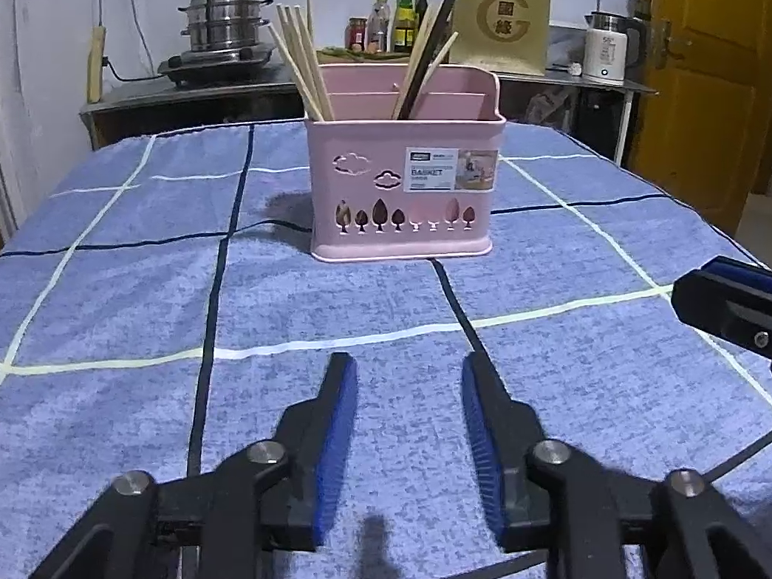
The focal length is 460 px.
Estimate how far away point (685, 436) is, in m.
0.203
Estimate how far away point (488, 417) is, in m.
0.086
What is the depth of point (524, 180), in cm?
51.5
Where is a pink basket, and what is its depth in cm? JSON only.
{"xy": [395, 189], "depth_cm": 33.2}
